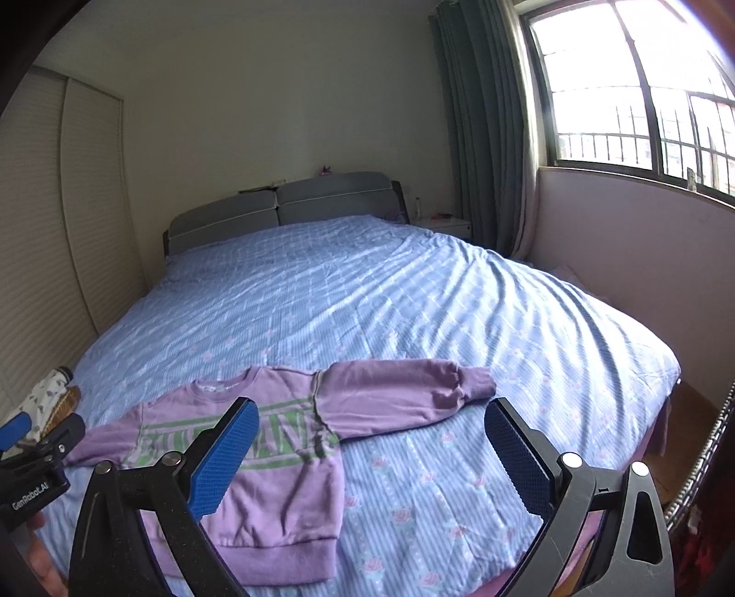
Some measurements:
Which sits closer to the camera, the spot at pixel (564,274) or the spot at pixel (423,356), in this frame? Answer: spot at pixel (423,356)
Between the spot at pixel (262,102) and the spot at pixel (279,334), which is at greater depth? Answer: spot at pixel (262,102)
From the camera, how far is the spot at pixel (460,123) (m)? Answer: 1.84
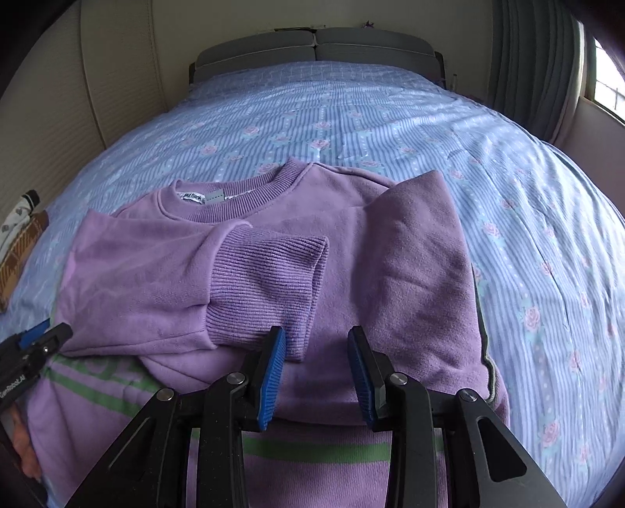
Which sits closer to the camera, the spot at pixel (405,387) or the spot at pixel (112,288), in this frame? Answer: spot at pixel (405,387)
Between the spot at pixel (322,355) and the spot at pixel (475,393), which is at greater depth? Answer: spot at pixel (322,355)
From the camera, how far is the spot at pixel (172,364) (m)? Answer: 0.11
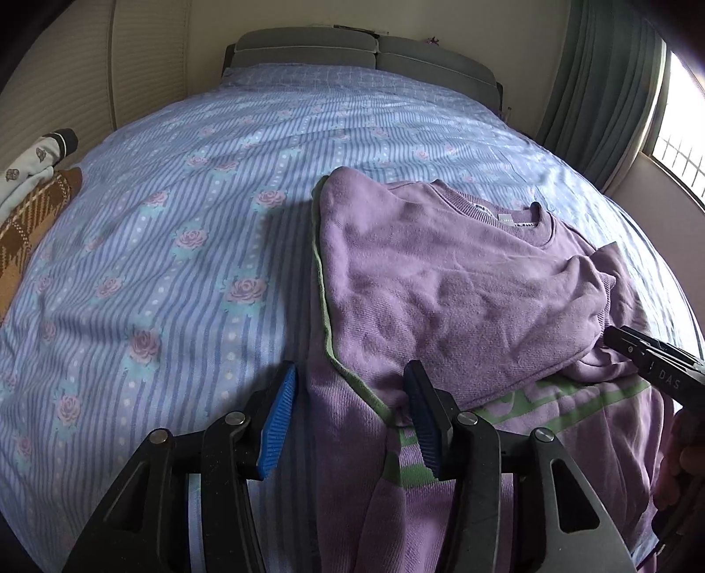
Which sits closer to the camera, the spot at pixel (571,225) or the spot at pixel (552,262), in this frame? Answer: spot at pixel (552,262)
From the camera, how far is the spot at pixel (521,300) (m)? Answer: 0.13
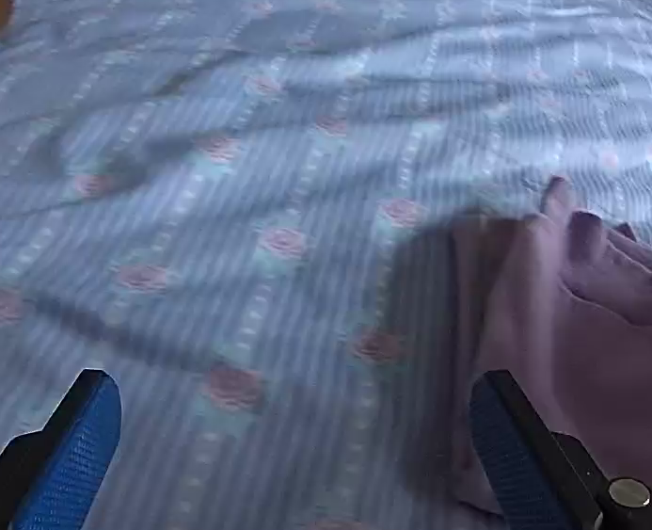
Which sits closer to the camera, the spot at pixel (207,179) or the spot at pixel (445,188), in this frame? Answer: spot at pixel (207,179)
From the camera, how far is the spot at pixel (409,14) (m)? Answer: 0.50
